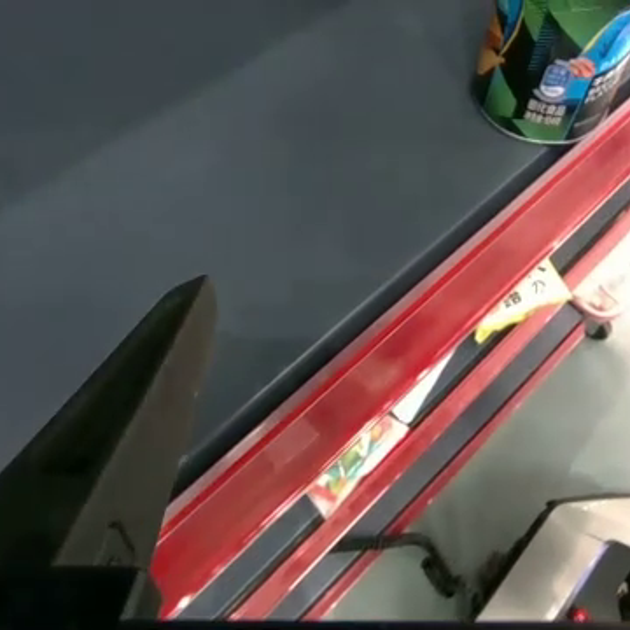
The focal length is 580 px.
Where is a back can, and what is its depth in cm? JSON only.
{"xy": [560, 42], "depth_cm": 22.4}
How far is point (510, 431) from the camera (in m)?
1.139
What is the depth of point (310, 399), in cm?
21.0
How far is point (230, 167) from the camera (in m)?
0.250
